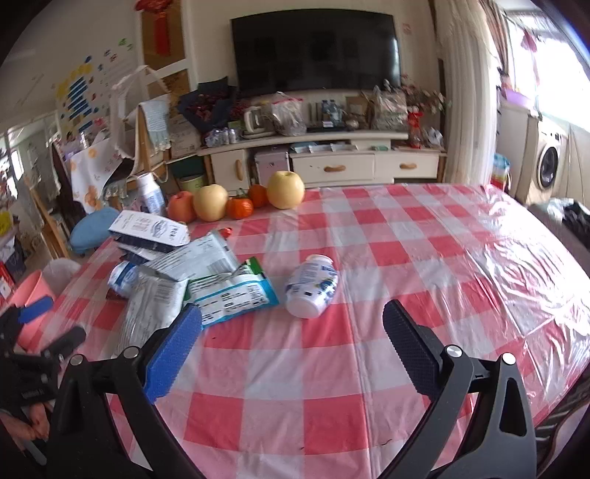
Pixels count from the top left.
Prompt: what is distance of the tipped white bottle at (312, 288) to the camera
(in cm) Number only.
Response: 24.3

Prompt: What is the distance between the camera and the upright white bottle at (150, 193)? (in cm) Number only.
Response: 42.5

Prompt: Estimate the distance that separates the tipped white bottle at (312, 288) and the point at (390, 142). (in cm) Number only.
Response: 149.7

